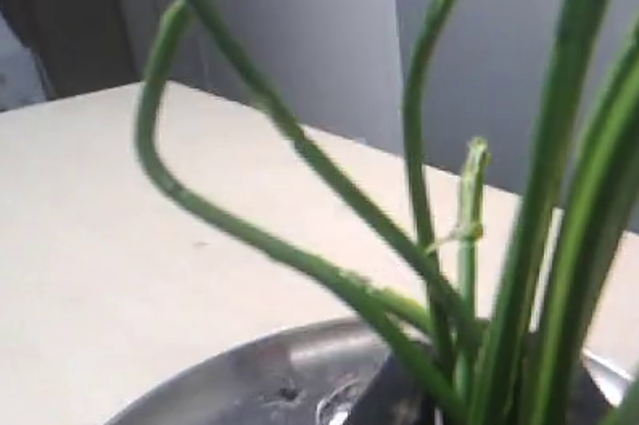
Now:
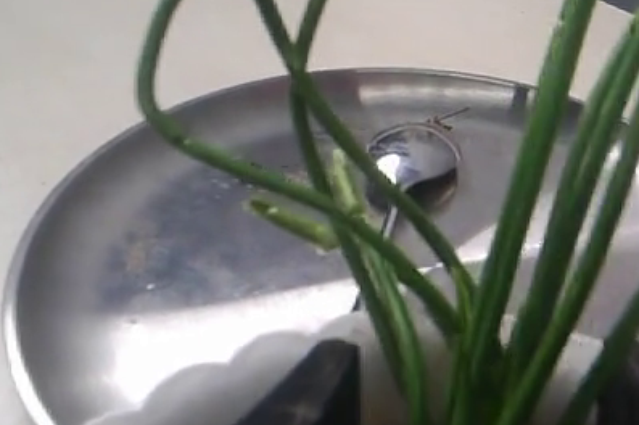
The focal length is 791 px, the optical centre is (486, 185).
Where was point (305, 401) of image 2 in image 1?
on the gripper
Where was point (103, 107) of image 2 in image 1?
[70, 404]
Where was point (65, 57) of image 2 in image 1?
[32, 353]
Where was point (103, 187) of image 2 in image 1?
out of view
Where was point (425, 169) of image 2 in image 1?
out of view
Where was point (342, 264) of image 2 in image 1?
out of view
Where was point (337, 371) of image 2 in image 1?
on the gripper
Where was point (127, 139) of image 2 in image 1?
out of view
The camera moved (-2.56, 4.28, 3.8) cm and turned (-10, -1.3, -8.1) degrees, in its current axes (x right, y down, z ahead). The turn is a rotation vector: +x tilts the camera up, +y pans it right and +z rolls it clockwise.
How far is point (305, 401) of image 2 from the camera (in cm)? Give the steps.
Same point in image 1: it moves with the camera, so can't triangulate
Estimated depth ~ 9.4 cm
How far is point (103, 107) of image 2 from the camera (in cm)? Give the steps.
Same point in image 1: (70, 404)
Lens distortion: small
Without the rotation = (70, 404) rotated by (10, 1.3, 8.1) degrees = (87, 203)
Parallax in y = 203 - 107 = 96 px
Pixels from centre = 203 - 185 = 18 px
Depth = (focal length * move down - pixels from centre * move ahead) / parallax = (791 * 4.28 - 18 * 3.8) / 96 = (3385.48 - 68.4) / 96 = 3317.08 / 96 = 34.6 cm
